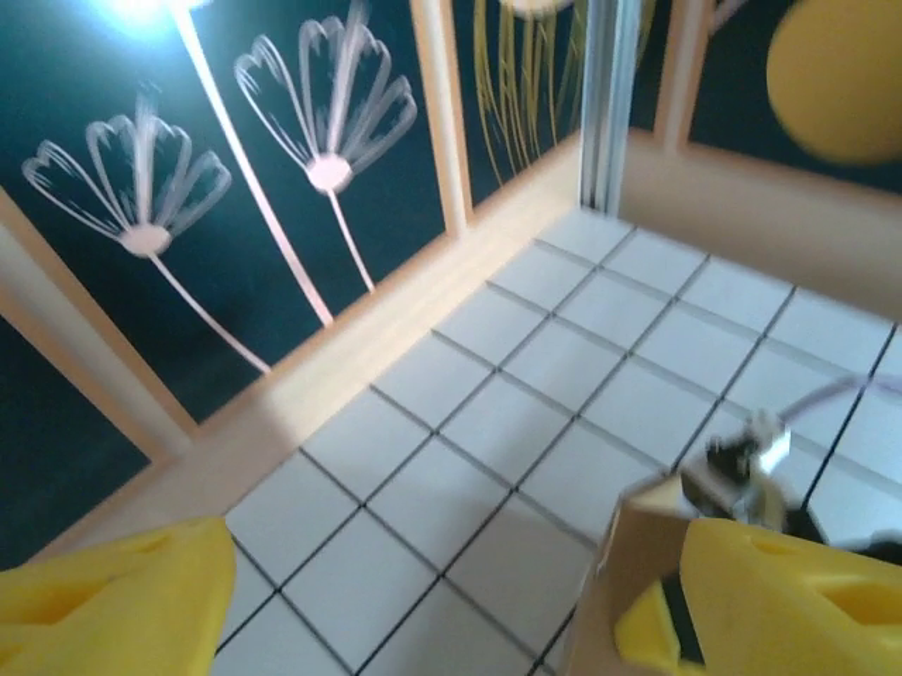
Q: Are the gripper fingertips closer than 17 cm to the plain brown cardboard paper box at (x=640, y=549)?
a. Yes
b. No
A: b
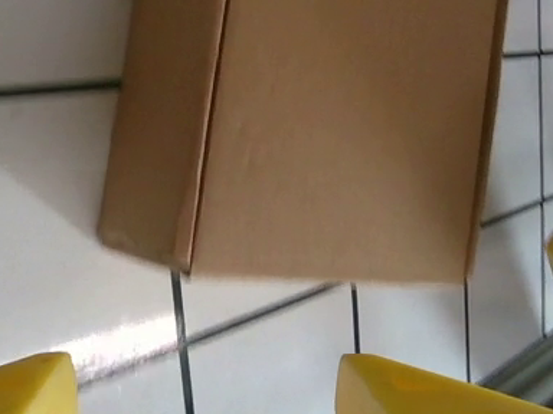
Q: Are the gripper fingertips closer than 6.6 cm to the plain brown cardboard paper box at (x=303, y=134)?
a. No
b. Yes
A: a
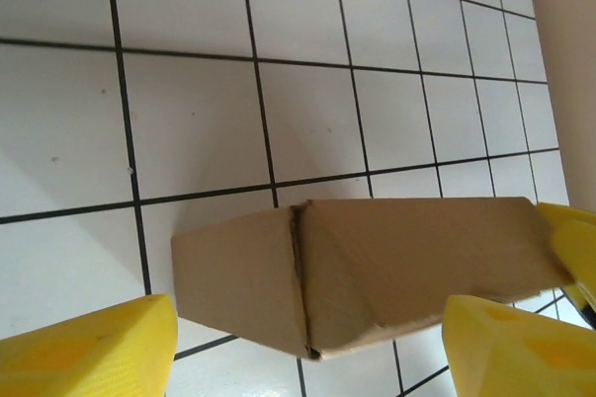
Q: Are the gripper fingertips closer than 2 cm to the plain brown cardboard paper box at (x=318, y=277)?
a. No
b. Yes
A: a
